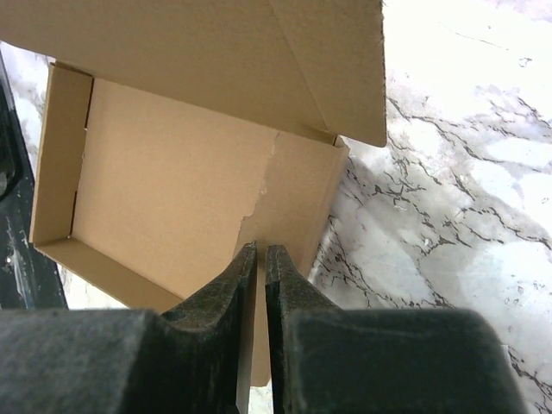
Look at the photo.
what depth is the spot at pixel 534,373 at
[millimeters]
around 142 mm
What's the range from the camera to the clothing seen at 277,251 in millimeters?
not in frame
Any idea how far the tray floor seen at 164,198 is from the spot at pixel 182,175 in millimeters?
around 23 mm
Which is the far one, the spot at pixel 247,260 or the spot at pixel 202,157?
the spot at pixel 202,157
